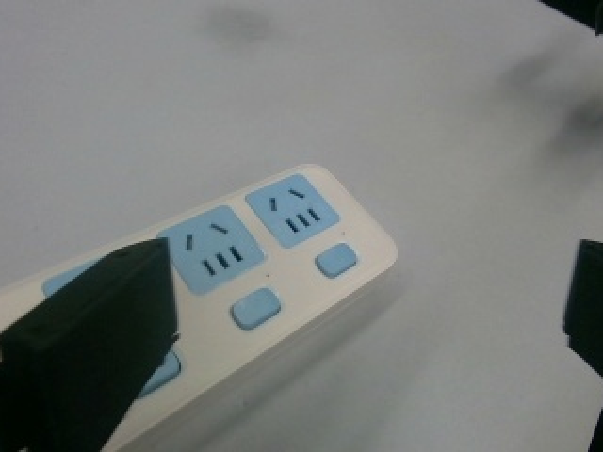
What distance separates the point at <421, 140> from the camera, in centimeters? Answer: 28.8 centimeters
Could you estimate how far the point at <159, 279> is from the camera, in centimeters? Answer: 8.5 centimeters
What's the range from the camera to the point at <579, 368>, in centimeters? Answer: 20.2 centimeters
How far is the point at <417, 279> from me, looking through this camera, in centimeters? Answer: 21.8 centimeters
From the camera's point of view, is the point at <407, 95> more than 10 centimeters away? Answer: yes
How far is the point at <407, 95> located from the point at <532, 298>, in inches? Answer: 7.0 inches
